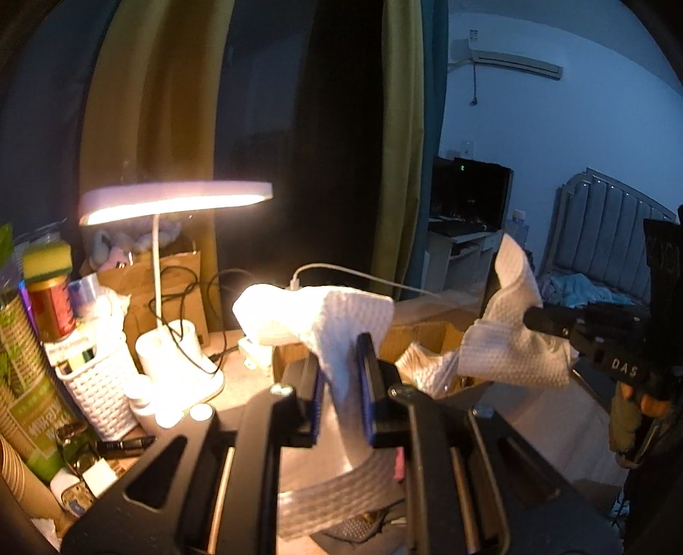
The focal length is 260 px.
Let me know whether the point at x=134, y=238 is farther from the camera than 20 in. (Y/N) N
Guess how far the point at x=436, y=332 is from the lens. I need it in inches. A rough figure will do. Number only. 15
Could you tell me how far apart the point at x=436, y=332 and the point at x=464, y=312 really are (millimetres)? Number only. 203
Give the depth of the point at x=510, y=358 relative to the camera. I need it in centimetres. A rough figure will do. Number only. 16
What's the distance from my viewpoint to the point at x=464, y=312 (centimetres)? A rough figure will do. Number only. 53
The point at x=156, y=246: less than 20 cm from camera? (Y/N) N
